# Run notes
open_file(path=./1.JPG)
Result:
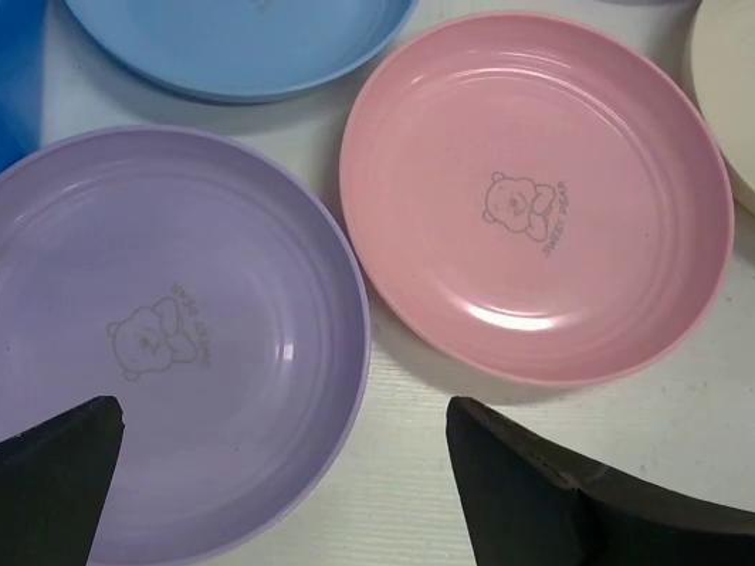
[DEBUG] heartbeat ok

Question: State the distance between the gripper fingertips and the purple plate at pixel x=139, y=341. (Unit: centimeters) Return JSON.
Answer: {"estimate_cm": 13.9}

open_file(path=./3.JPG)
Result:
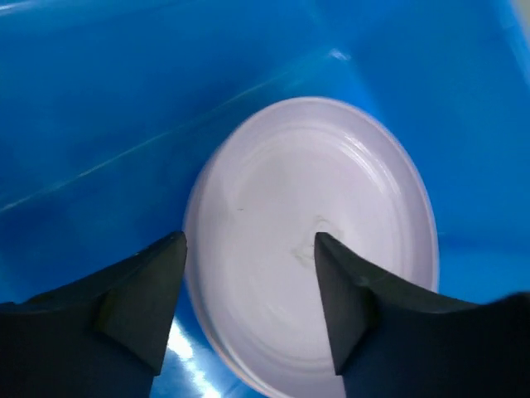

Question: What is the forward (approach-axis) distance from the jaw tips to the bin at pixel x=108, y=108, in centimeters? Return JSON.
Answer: {"estimate_cm": 8.7}

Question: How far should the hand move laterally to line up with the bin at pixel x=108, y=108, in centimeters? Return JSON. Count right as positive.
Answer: {"right_cm": -9.1}

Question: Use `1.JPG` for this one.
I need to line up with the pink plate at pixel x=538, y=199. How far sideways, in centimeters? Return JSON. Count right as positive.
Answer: {"right_cm": 12.8}

